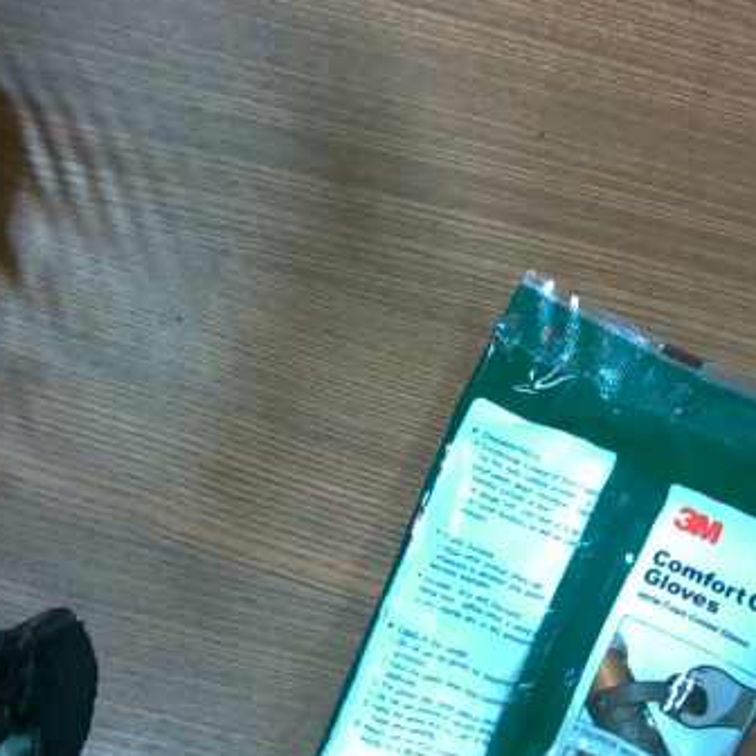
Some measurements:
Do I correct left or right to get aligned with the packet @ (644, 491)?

right

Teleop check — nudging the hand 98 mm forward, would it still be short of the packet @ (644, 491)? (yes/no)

yes

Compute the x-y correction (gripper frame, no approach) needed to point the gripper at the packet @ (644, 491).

right 56 mm, down 64 mm

